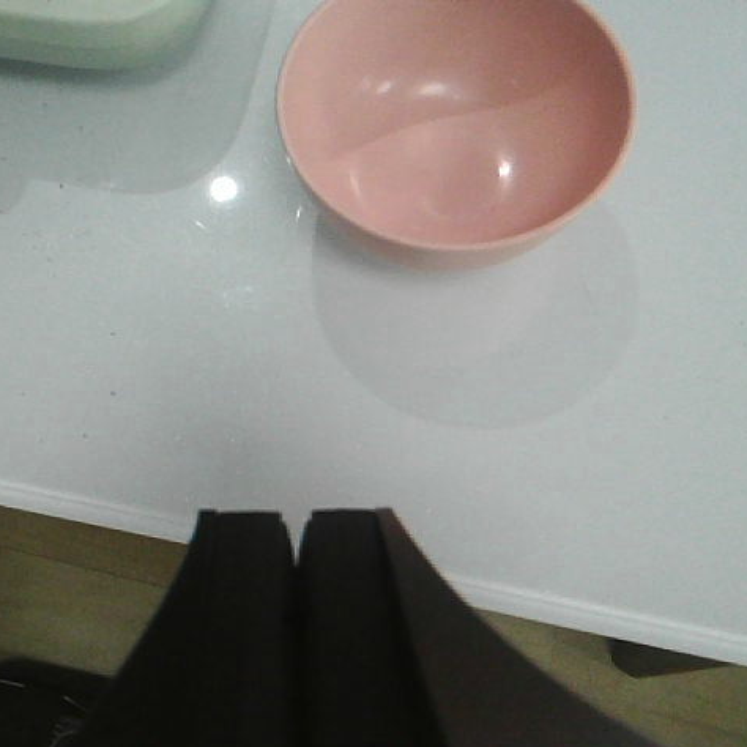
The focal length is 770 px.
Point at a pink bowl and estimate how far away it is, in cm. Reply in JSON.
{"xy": [453, 126], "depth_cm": 34.9}
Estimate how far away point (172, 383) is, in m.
0.326
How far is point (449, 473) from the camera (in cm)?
30.4
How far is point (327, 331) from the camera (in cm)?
33.1
